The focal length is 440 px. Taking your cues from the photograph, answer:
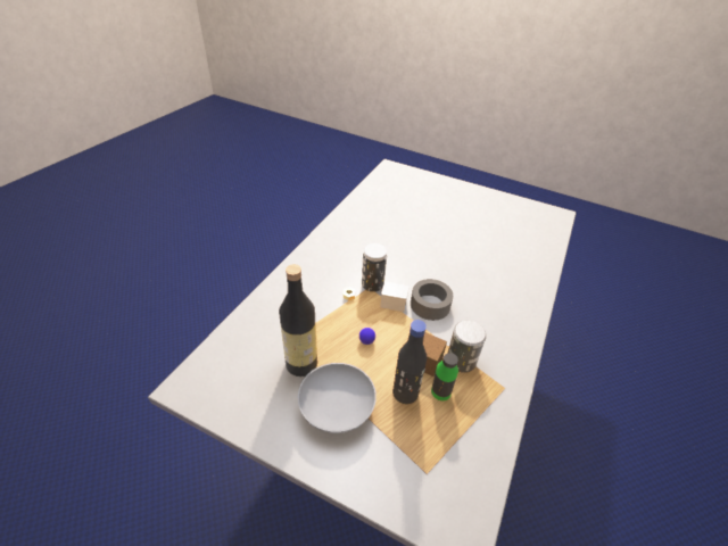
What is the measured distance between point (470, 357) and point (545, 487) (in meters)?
0.927

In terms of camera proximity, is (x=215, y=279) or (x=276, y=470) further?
(x=215, y=279)

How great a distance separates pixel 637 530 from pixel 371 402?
1.226 m

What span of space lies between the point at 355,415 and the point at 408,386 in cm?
13.3

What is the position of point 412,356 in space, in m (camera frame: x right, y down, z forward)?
(0.096, 0.166, 0.876)

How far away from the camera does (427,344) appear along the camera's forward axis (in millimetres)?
1026

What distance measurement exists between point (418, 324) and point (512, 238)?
0.749 metres

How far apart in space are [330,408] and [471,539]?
0.363 meters

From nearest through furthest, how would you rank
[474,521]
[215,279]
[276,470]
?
1. [474,521]
2. [276,470]
3. [215,279]

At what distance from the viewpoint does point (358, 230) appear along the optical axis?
57.01 inches

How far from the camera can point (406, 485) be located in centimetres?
85.1

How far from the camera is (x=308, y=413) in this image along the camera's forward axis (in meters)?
0.932

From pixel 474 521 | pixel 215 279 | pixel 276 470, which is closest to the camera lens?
pixel 474 521

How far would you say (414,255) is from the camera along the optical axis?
4.479 feet

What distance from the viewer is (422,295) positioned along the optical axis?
1.230 m

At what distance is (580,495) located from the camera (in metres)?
1.578

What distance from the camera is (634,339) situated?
213.1 cm

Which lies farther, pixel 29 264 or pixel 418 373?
pixel 29 264

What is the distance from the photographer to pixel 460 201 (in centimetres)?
160.1

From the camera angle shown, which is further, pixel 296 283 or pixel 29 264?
pixel 29 264

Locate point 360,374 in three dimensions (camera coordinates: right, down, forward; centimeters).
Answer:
(-0.9, 22.9, 99.0)

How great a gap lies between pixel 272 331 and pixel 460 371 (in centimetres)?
47.4

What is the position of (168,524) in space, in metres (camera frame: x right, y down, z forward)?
(-0.643, 0.831, 1.451)
